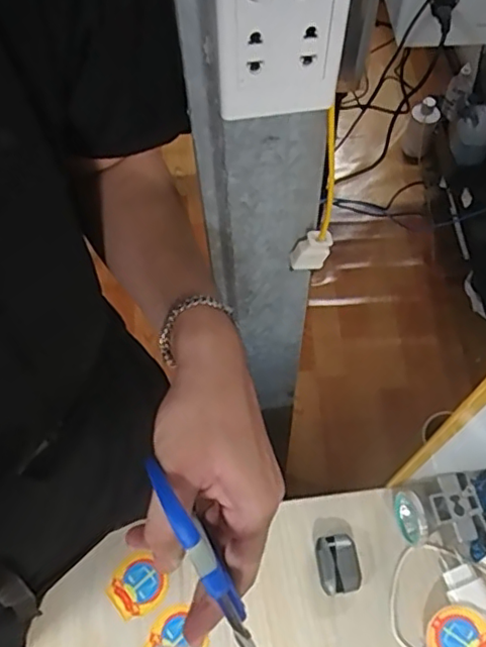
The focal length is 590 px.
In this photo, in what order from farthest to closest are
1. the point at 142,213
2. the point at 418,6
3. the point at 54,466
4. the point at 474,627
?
the point at 418,6, the point at 474,627, the point at 54,466, the point at 142,213

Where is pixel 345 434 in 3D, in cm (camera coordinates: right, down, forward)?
(26.9, 28.9, 156.2)

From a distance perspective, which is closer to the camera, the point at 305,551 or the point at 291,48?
the point at 291,48

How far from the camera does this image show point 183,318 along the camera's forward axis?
387mm

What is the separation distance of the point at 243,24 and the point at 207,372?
196mm

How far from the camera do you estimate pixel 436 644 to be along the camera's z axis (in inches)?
25.54

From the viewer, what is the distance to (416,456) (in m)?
0.707

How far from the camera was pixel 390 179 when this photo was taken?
197.7cm

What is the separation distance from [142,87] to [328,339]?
4.449 ft

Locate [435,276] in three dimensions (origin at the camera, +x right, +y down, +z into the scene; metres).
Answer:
(0.592, -0.146, 1.784)

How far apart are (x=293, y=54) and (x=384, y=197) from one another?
5.764ft

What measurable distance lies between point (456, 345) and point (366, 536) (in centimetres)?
108.4

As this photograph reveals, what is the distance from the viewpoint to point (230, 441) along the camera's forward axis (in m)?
0.347

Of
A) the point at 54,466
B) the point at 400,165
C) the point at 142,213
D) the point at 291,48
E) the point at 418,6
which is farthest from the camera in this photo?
the point at 400,165

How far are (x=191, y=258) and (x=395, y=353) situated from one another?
4.334ft

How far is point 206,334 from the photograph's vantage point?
376 millimetres

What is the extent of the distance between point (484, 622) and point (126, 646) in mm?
386

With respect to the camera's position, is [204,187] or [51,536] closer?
[204,187]

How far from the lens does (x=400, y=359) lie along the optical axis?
165.4cm

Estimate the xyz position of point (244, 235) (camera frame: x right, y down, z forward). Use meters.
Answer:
(0.001, -0.078, 0.521)

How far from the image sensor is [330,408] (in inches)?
63.17

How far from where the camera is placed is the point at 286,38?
30.1 cm

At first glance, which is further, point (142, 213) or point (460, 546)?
point (460, 546)
